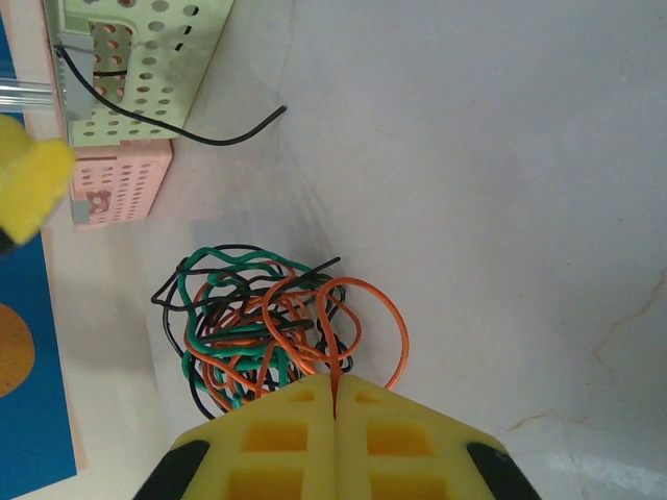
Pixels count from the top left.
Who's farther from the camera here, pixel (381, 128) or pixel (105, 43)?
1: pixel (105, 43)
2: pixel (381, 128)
1
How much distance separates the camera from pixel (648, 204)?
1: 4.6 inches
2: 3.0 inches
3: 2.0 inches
2
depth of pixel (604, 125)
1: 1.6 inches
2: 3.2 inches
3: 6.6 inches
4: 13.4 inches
2
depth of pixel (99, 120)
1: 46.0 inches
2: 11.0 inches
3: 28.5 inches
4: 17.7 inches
2
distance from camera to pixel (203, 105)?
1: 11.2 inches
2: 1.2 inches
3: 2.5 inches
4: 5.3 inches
1
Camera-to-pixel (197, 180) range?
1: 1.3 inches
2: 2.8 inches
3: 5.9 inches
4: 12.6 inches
4
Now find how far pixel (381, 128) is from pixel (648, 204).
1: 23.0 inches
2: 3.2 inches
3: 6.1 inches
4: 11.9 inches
2
